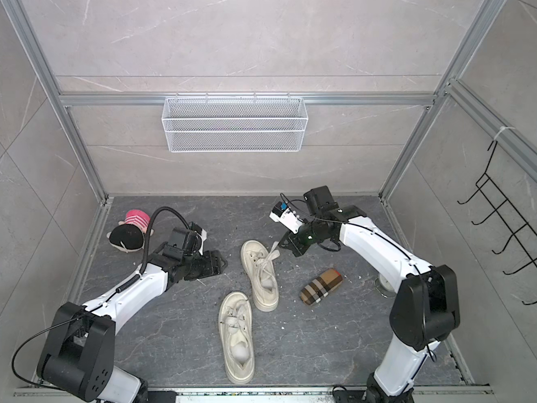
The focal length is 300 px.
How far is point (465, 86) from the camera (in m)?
0.855
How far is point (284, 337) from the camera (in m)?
0.871
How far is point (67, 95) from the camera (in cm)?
92.7
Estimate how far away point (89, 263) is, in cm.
104.6
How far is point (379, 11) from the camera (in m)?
0.768
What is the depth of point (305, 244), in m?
0.795
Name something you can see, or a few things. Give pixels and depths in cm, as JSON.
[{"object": "white wire mesh basket", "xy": [185, 130], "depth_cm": 95.6}]
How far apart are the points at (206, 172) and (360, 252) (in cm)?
73.3
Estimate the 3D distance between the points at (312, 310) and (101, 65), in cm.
97.1
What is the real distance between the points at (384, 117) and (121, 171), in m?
0.986
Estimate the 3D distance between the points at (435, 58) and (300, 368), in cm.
96.6
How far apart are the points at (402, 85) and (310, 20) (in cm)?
36.8
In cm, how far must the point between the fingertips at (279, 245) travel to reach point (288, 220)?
11.2
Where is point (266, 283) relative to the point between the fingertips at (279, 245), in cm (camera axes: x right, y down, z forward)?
-3.3, 12.3, 2.9
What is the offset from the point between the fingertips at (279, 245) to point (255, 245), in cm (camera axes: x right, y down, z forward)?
-6.1, 1.1, 13.4
